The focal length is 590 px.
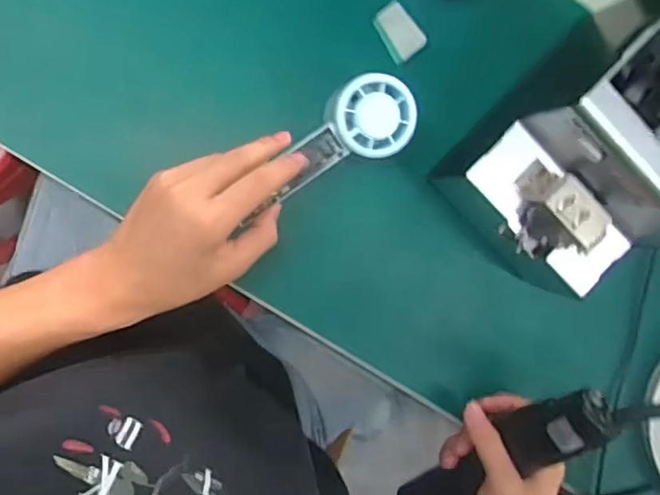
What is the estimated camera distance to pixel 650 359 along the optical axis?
20.55 inches

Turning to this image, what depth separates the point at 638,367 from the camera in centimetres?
52.4

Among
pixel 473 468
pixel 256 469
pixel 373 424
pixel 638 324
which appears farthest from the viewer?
pixel 373 424

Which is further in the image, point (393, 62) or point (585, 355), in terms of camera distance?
point (585, 355)

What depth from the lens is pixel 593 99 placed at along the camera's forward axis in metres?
0.342

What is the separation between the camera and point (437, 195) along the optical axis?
479 mm

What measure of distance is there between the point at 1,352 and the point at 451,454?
1.112 ft

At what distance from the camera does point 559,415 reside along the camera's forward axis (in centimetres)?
43.3

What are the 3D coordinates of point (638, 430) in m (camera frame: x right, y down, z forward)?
(0.262, 0.155, 0.533)

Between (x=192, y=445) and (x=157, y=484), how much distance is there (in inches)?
2.29

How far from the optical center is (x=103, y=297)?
37.2 centimetres

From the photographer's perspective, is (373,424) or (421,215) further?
(373,424)

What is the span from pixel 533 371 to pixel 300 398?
24.9 cm

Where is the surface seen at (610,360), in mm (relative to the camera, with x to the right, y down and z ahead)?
(237, 95, 525)

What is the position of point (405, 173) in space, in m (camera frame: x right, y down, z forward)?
(0.061, -0.062, 0.487)

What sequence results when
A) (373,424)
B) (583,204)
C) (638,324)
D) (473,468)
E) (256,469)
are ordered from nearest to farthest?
(256,469), (583,204), (473,468), (638,324), (373,424)

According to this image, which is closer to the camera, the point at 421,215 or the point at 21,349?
the point at 21,349

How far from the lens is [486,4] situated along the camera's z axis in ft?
1.486

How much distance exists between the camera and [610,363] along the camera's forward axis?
20.71 inches

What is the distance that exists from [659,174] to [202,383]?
0.327 meters

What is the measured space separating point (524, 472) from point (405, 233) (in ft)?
0.651

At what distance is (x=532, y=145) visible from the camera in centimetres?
41.9

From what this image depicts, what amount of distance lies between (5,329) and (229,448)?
156mm
